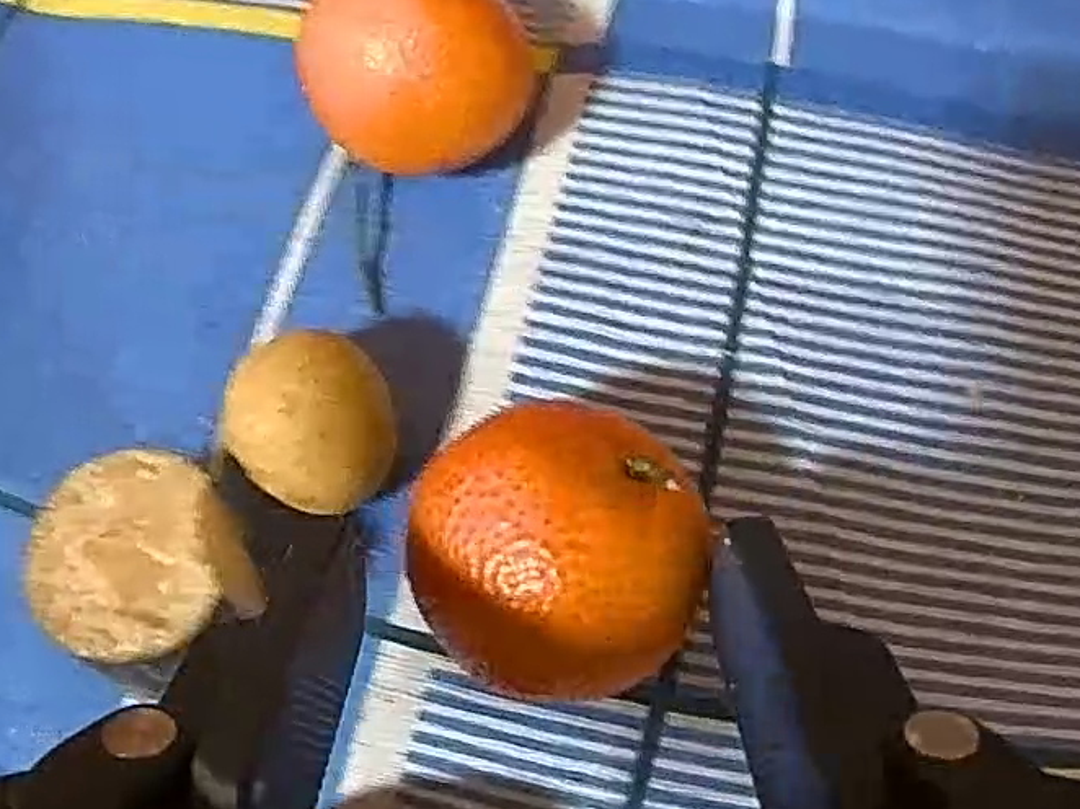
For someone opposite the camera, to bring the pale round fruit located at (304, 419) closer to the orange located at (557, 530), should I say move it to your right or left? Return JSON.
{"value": "left"}
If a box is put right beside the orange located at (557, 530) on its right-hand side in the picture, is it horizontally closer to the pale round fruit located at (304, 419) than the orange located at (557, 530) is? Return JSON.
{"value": "no"}
